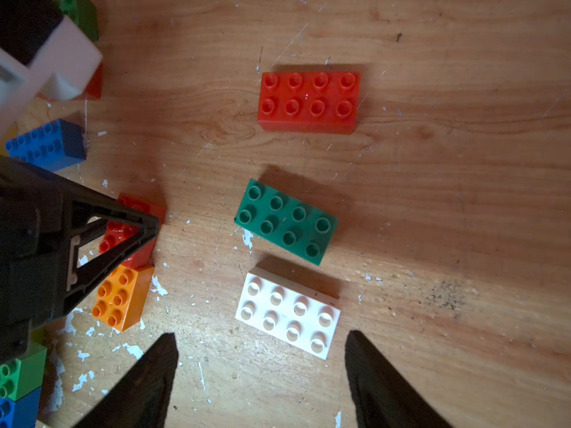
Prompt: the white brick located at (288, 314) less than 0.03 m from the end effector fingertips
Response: no

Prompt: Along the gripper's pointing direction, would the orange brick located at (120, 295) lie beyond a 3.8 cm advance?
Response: yes

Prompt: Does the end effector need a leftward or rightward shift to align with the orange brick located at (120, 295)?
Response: left

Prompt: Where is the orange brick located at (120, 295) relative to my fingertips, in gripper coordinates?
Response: left 0.114 m, down 0.055 m and forward 0.079 m

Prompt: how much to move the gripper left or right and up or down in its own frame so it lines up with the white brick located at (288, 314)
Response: right 0.016 m and down 0.039 m

